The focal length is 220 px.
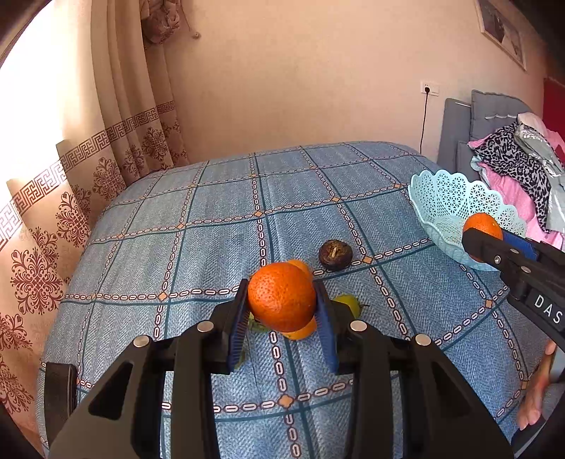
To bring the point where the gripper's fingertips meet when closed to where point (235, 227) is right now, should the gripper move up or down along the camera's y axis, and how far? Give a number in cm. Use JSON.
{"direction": "up", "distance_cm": 4.1}

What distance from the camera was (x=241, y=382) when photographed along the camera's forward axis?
0.518ft

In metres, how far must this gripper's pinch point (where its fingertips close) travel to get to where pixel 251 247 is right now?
0.158

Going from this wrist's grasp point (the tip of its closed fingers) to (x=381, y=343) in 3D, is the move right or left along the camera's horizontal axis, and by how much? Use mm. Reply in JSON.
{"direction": "right", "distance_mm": 36}

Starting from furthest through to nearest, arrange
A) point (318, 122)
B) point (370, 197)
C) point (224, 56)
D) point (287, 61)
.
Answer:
point (318, 122) → point (287, 61) → point (224, 56) → point (370, 197)

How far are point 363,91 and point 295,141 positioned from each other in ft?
1.652

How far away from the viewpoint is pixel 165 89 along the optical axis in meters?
0.793

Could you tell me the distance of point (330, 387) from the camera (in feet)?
0.483

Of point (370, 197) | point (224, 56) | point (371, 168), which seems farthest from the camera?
point (224, 56)

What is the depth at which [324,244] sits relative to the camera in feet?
0.821

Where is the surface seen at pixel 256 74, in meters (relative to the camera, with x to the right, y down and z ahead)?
(-0.116, -0.792, 0.883)

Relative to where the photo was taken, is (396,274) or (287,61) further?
(287,61)

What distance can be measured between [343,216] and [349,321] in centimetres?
25.0

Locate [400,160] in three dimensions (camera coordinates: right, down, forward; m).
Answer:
(0.276, -0.165, 0.426)

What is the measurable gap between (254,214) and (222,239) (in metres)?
0.068

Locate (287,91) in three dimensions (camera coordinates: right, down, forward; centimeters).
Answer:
(4.2, -72.6, 96.0)

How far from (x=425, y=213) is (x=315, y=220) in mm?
174

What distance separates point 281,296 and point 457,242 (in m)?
0.287

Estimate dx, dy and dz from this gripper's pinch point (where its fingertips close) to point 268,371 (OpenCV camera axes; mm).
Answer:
(-10, 89, 35)

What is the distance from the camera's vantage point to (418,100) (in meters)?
0.990

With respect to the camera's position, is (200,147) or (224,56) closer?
(224,56)

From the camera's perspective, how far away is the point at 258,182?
0.408 metres

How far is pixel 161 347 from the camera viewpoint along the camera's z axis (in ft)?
0.218

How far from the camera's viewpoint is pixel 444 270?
213 mm

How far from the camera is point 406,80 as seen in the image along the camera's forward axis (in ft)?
3.000

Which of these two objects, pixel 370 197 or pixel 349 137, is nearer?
pixel 370 197

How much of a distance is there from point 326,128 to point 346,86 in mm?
281
